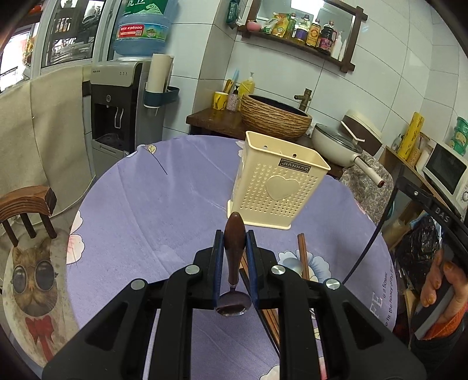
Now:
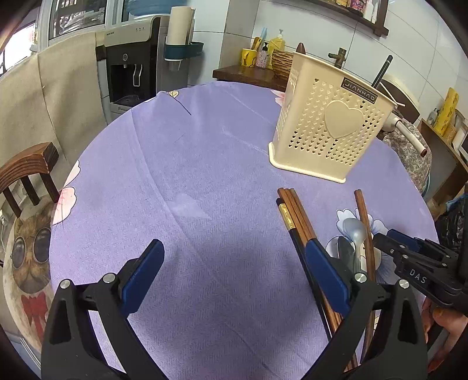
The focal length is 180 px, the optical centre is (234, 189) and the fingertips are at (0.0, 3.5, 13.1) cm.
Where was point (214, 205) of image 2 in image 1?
[187, 253]
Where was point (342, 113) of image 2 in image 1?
[280, 183]
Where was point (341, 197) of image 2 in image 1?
[284, 241]
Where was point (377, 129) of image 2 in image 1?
[313, 189]
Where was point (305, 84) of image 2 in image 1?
[250, 166]
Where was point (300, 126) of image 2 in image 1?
[247, 194]
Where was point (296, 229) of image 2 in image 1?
[243, 269]
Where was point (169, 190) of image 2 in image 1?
[154, 242]
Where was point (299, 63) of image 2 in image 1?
[246, 150]
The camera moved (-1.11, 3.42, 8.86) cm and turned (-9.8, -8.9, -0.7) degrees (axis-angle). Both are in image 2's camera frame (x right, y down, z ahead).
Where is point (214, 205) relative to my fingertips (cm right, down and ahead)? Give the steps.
Match in image 1: (187, 253)
Lens distortion: too large to triangulate
Depth ≈ 18.5 cm
Right of the camera = (x − centre x) × depth ÷ focal length = (214 − 234) × 18.5 ÷ 180 = -2.1 cm
Down from the camera = (y − centre y) × depth ÷ focal length = (205 − 189) × 18.5 ÷ 180 = 1.6 cm
Offset = (right, down, depth) − fingertips = (-2.1, 1.6, 18.5) − (0.0, 3.5, 13.1) = (-2.1, -1.9, 5.4) cm
Would the fingertips close on that exact spot? no
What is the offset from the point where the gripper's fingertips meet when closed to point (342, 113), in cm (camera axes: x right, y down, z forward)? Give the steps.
Match in image 1: (280, 183)
Lens distortion: too large to triangulate
Depth ≈ 16.9 cm
Right of the camera ≈ 12.6 cm
Down from the camera ≈ -8.8 cm
Offset = (right, down, depth) − fingertips = (12.6, -8.8, 16.9) − (0.0, 3.5, 13.1) = (12.6, -12.3, 3.8) cm
Would the fingertips close on that exact spot? no
